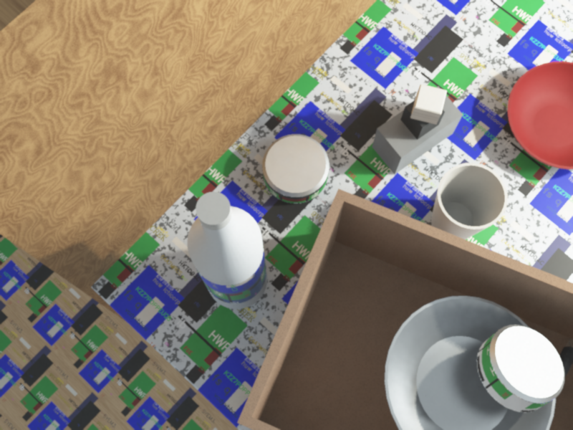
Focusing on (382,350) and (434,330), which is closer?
(434,330)

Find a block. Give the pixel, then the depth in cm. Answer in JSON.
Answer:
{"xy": [405, 144], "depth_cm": 91.4}

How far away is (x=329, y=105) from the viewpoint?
997 millimetres

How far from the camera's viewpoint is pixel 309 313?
0.91 meters

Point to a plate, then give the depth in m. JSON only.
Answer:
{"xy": [449, 370], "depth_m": 0.799}

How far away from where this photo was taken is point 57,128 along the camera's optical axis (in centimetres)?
61.1

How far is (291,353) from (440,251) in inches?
8.99

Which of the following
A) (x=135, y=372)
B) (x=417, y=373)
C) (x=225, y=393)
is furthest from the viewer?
(x=135, y=372)

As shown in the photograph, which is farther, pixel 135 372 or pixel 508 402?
pixel 135 372

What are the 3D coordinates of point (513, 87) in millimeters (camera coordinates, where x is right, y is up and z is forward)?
(308, 173, 1003)

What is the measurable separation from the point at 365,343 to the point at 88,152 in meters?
0.42

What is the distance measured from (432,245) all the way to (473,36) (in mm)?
379

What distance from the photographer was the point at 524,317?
2.956ft

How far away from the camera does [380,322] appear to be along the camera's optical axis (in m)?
0.91

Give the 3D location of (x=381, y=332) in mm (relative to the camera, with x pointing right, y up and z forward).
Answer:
(116, -144, 906)

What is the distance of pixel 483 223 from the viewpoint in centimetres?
89.4

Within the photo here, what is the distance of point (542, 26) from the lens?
3.378 feet

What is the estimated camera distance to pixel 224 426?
1.78 meters

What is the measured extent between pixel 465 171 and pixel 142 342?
3.873 feet
